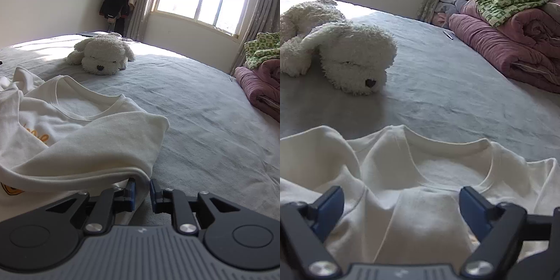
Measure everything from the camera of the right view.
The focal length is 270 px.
What's the front-to-back distance from the point at (500, 124) to the point at (550, 78), relative to the camera? Measure in cm.
48.4
What distance is the ribbed collar @ (440, 148) from the camera at? Measure in cm.
35.3
Between the point at (434, 41) and the point at (285, 17), which is at greater depth?
point at (434, 41)
Give me the depth of the point at (518, 193). Measure in cm.
34.0
